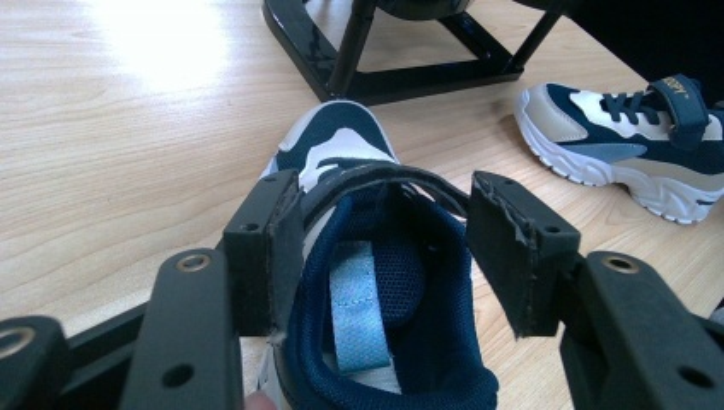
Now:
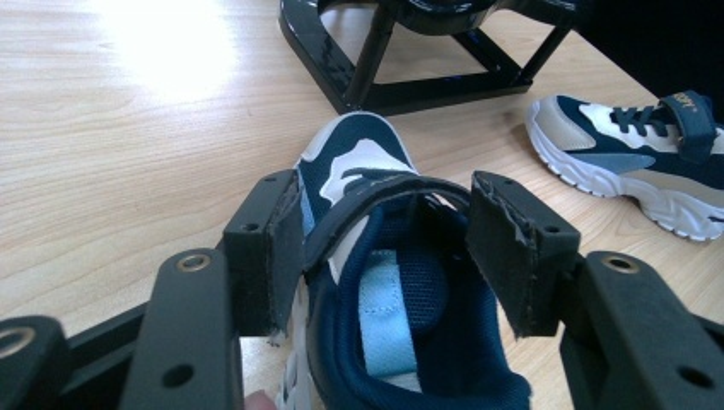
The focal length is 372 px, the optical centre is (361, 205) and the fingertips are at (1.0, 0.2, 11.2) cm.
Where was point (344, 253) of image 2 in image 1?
[309, 244]
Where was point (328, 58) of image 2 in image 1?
[314, 47]
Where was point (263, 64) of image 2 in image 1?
[245, 52]
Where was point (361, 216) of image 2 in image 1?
[329, 205]
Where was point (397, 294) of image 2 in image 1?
[370, 286]
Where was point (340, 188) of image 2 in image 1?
[314, 178]
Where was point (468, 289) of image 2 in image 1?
[444, 281]
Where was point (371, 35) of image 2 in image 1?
[352, 20]
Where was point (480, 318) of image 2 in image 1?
[454, 310]
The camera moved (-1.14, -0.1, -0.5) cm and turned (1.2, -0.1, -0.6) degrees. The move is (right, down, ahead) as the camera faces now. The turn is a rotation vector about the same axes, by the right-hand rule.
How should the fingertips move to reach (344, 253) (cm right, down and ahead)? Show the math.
Match in image 1: (309, 244)
Lens distortion: small
Corrected for the turn = (309, 244) rotated by (-1.2, 0.1, 0.6) degrees = (309, 251)
Shift in x = 309 - 344 = -35 px
Pixels from centre = 309 - 361 = -52 px
Depth = (focal length * move right - pixels from centre * move ahead) / shift = (372 * (-1.14) - (-52) * (-0.5)) / (-35) = (-424.08 - 26) / (-35) = -450.08 / (-35) = 12.9 cm
Right of the camera = (x - centre x) * depth / focal length = (344 - 361) * 12.9 / 372 = -0.6 cm
Down from the camera = (y - centre y) * depth / focal length = (253 - 205) * 12.9 / 372 = 1.7 cm
From the fingertips = (right, down, depth) - fingertips = (-0.6, 1.7, 12.9) - (1.0, 0.2, 11.2) = (-1.6, 1.5, 1.7) cm
Between the fingers? no
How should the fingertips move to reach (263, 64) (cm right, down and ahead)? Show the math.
Match in image 1: (245, 52)
Lens distortion: small
Corrected for the turn = (245, 52) rotated by (-1.2, 0.1, 0.6) degrees = (248, 60)
Shift in x = 248 - 263 = -15 px
Pixels from centre = 248 - 361 = -113 px
Depth = (focal length * move right - pixels from centre * move ahead) / shift = (372 * (-1.14) - (-113) * (-0.5)) / (-15) = (-424.08 - 56.5) / (-15) = -480.58 / (-15) = 32.0 cm
Right of the camera = (x - centre x) * depth / focal length = (263 - 361) * 32.0 / 372 = -8.4 cm
Down from the camera = (y - centre y) * depth / focal length = (64 - 205) * 32.0 / 372 = -12.1 cm
From the fingertips = (right, down, depth) - fingertips = (-8.4, -12.1, 32.0) - (1.0, 0.2, 11.2) = (-9.4, -12.3, 20.8) cm
Between the fingers? no
